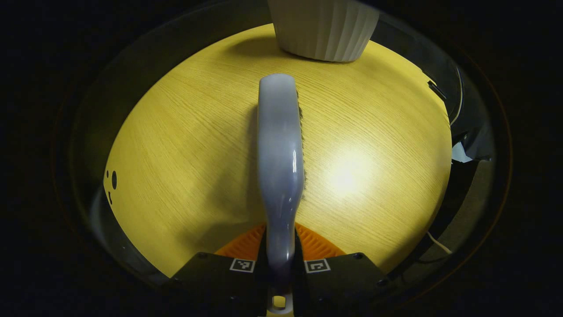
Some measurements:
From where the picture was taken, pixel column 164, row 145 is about 16.3 centimetres away.
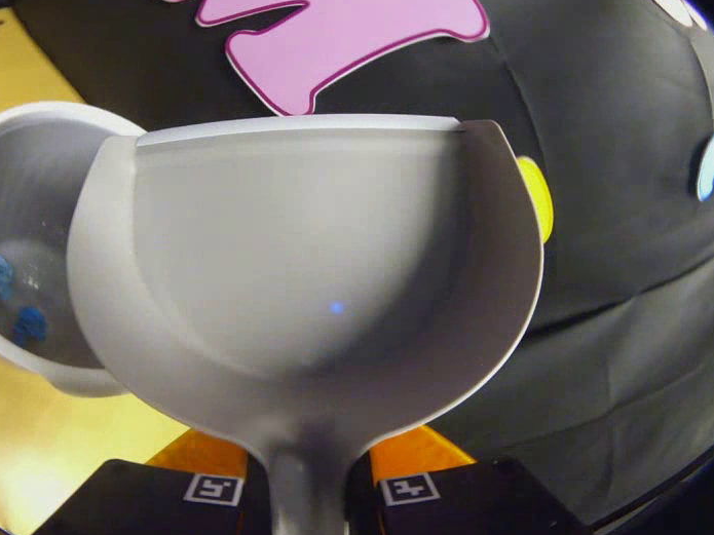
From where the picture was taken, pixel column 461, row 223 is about 16.8 centimetres away.
